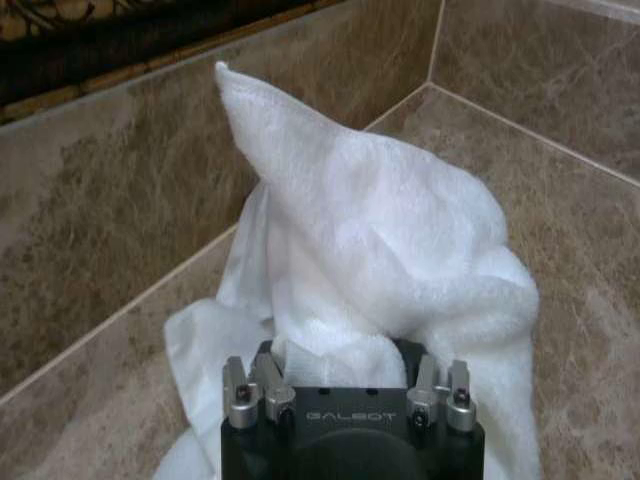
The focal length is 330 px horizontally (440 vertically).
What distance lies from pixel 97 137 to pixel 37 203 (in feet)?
0.135

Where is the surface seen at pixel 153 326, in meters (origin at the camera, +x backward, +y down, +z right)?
(-0.241, 0.046, -0.126)

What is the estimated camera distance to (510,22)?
39.8cm

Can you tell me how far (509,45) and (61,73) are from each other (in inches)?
17.82

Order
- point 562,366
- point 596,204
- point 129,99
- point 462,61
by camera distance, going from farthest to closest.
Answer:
point 462,61
point 596,204
point 562,366
point 129,99

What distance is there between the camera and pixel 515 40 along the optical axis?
0.401 meters

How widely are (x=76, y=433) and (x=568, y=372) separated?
329mm

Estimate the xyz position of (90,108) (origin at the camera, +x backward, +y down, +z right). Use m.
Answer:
(-0.183, -0.057, -0.131)

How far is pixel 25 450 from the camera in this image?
0.632 feet

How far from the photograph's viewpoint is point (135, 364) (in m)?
0.224

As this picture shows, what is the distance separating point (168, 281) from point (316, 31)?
20.1cm

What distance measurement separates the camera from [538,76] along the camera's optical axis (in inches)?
15.66

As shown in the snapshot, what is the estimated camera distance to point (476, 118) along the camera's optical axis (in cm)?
43.2

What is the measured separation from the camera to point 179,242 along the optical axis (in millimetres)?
264

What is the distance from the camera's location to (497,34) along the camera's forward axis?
0.412 m

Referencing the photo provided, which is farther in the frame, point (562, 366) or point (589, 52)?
point (589, 52)

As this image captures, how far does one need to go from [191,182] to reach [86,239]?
0.073m

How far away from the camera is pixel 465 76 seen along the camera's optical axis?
0.454m

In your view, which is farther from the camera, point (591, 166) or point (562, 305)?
point (591, 166)

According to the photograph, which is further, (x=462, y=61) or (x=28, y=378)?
(x=462, y=61)

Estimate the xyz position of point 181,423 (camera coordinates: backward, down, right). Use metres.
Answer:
(-0.210, 0.087, -0.092)

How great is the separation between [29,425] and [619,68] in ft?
1.841

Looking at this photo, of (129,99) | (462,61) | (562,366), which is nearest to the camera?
(129,99)
